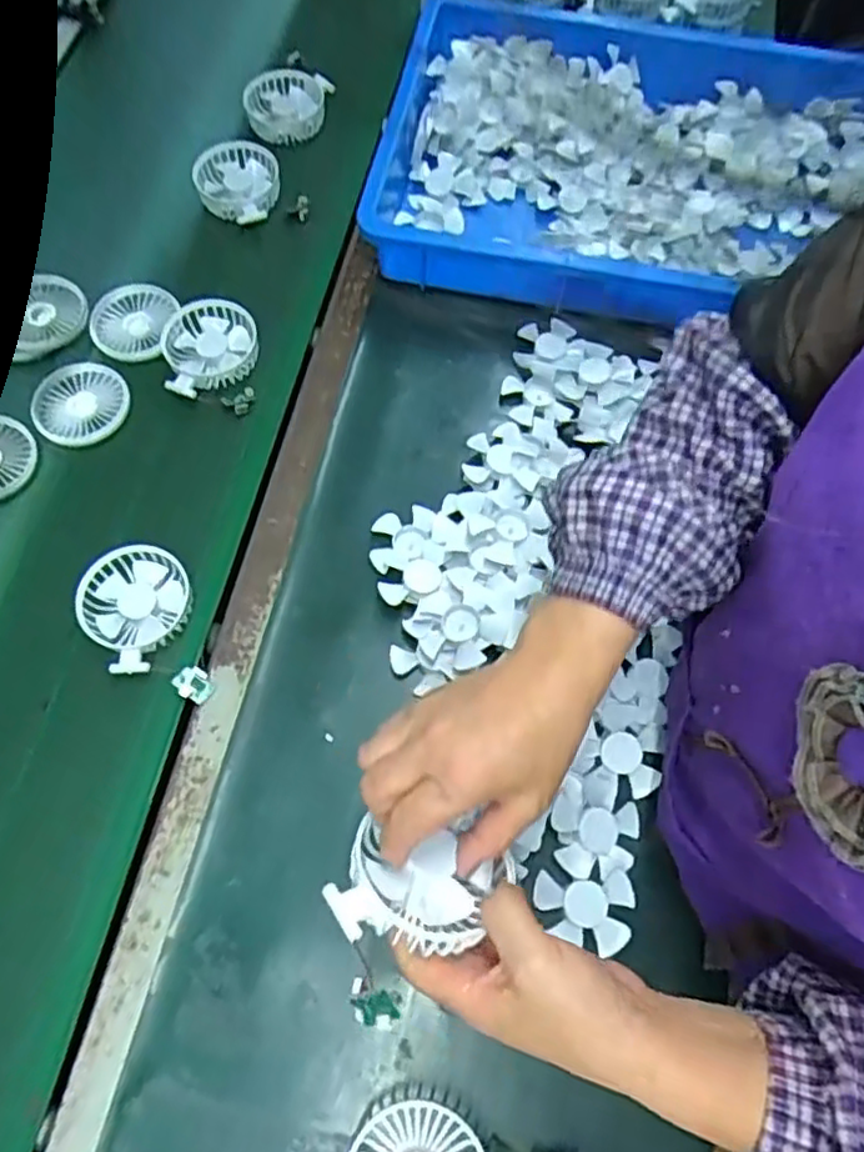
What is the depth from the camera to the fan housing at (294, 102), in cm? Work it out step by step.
Opposite edges: (243, 92), (334, 92)
True size across the line of sight ≈ 10.4 cm
Size in the image = 334 − 243 = 91 px
Focal length ≈ 760 px
Depth = focal length × true size ÷ size in the image = 760 × 10.4 ÷ 91 = 86.9 cm
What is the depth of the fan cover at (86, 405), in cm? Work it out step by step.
Opposite edges: (30, 406), (130, 406)
True size across the line of sight ≈ 9.6 cm
Size in the image = 130 − 30 = 100 px
Depth = focal length × true size ÷ size in the image = 760 × 9.6 ÷ 100 = 73.0 cm
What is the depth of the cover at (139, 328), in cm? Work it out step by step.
Opposite edges: (92, 308), (179, 308)
True size across the line of sight ≈ 8.7 cm
Size in the image = 179 − 92 = 87 px
Depth = focal length × true size ÷ size in the image = 760 × 8.7 ÷ 87 = 76.0 cm
